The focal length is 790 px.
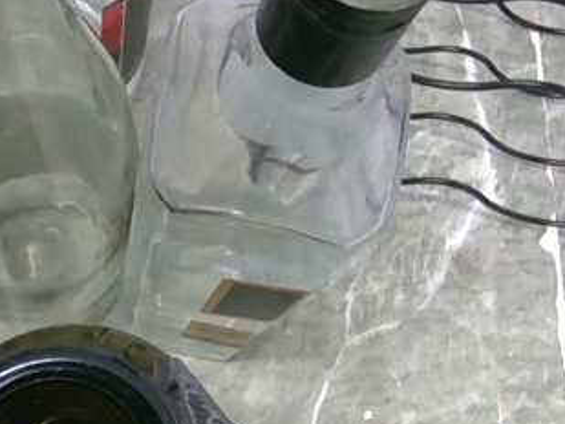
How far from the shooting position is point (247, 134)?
0.619 ft

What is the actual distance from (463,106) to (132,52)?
0.625 feet

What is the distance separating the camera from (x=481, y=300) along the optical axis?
1.380 feet

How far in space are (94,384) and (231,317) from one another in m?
0.19

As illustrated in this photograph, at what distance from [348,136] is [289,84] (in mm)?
23

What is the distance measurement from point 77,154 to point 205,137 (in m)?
0.05

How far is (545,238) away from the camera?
1.446 ft

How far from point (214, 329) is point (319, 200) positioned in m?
0.13

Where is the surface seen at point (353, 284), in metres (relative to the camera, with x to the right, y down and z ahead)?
(0.033, 0.037, 0.408)

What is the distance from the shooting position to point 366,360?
0.40 metres

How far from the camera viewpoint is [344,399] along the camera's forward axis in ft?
1.27

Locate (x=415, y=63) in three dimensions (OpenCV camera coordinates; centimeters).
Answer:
(6.9, -8.0, 46.0)

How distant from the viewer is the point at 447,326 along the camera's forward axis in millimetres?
411

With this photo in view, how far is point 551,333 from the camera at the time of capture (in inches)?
16.65

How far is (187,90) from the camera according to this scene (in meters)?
0.20

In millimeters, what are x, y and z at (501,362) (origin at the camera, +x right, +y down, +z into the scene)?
(104, 75, 411)

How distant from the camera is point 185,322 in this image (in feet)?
1.01
